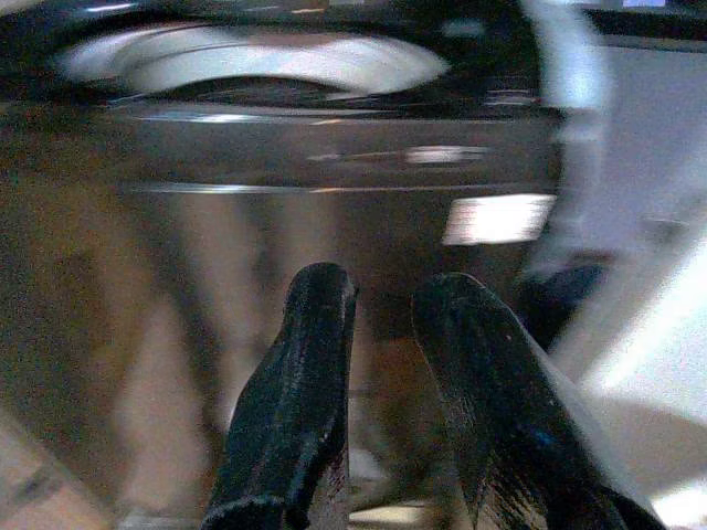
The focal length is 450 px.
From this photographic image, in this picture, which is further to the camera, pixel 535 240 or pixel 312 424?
pixel 535 240

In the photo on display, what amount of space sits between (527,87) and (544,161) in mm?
90

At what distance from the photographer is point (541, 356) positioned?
0.073 meters

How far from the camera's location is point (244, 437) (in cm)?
6.0

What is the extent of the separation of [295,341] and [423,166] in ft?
0.838

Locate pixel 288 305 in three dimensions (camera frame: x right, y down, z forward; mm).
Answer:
(-12, 9, 86)

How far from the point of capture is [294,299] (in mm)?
87

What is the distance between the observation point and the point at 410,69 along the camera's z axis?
627 millimetres

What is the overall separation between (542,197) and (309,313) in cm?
28.8

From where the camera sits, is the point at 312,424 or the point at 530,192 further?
the point at 530,192

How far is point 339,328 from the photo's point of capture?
0.251 ft

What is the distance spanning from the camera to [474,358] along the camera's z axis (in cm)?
7.0

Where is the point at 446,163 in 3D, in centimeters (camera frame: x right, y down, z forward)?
(6.5, -6.5, 30.9)

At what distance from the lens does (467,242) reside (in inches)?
13.58

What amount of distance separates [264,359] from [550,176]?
0.294m

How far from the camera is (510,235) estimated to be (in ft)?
1.121

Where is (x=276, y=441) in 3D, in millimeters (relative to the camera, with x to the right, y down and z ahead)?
(-10, 24, 58)

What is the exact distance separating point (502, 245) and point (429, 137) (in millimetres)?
108

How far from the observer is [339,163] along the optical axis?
0.307 m
